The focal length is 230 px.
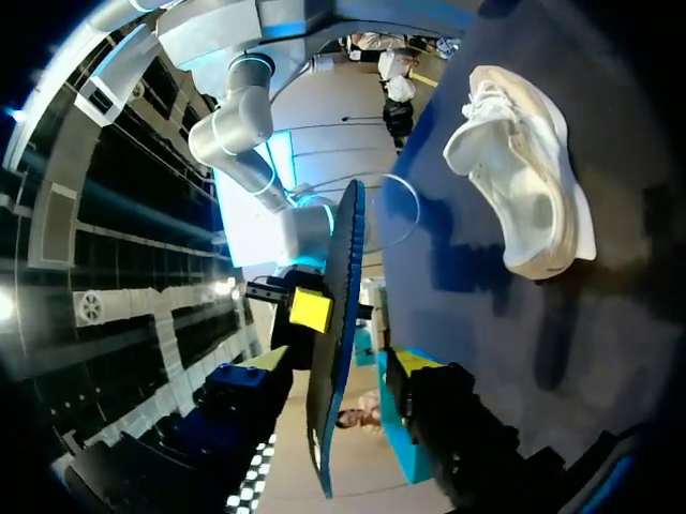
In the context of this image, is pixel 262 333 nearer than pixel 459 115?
No

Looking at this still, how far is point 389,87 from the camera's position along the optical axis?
1.77 m

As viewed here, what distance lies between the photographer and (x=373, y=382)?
8.142ft

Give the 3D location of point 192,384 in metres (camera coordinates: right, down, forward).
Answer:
(-3.205, 2.651, 3.585)

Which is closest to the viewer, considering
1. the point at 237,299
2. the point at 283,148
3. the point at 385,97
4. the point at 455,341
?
the point at 455,341

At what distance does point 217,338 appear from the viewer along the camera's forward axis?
486.2 cm

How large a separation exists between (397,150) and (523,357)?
2.43 meters

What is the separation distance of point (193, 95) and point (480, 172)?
6726 millimetres

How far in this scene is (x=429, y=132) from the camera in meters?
0.46

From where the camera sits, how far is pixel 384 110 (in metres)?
2.02

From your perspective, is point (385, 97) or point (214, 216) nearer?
point (385, 97)

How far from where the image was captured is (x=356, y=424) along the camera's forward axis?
1.62 meters

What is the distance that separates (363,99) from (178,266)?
4549 millimetres

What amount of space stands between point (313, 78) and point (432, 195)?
2.62 m

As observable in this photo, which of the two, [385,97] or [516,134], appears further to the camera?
[385,97]

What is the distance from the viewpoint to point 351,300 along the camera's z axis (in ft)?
0.34

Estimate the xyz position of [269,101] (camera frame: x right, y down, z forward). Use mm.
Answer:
(-165, -374, 410)

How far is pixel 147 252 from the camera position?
304.1cm

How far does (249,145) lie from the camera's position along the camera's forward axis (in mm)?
395

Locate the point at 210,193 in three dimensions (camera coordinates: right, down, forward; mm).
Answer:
(-3428, -1818, 5069)

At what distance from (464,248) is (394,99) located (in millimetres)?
2168

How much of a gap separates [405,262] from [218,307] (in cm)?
561.6

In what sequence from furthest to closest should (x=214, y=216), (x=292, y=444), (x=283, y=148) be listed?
(x=214, y=216) → (x=292, y=444) → (x=283, y=148)
